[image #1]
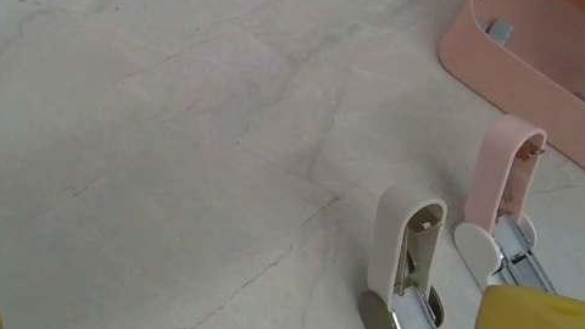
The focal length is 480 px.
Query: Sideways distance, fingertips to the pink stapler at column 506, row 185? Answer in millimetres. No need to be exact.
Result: right 125 mm
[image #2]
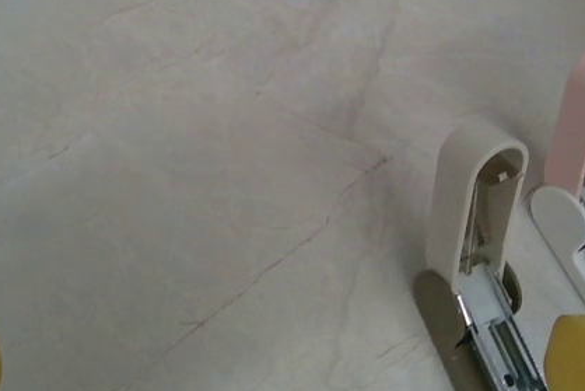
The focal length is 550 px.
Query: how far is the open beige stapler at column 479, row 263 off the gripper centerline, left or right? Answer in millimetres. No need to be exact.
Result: right 71 mm
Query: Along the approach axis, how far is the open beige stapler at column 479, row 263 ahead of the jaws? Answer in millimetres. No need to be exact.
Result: 80 mm
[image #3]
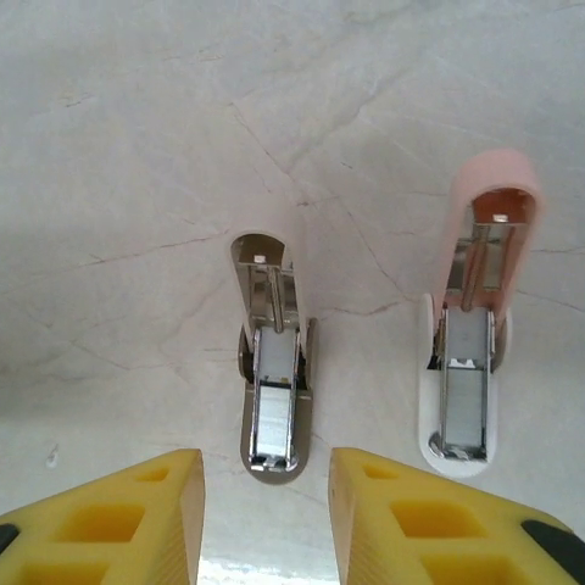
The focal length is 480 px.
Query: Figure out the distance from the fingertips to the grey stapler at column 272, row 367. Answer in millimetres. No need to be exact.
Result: 85 mm
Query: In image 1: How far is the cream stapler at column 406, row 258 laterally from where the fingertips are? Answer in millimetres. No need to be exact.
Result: right 70 mm
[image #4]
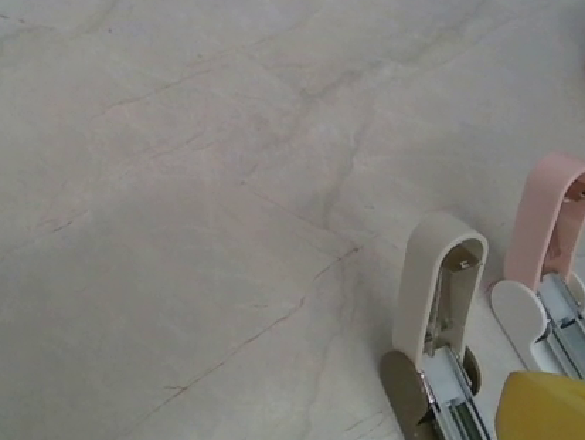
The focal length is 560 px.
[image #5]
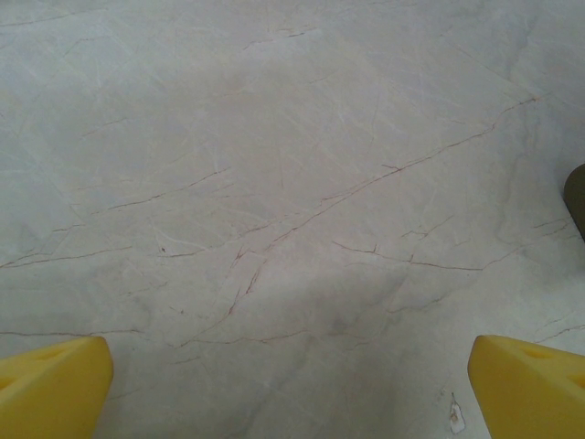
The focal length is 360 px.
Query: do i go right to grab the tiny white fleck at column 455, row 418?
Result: yes
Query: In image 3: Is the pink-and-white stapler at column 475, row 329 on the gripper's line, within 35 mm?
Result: no
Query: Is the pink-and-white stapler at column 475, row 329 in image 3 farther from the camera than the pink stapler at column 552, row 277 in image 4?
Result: no
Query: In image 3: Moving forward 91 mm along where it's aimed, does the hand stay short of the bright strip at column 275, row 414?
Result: no
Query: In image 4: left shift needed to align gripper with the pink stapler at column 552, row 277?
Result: no
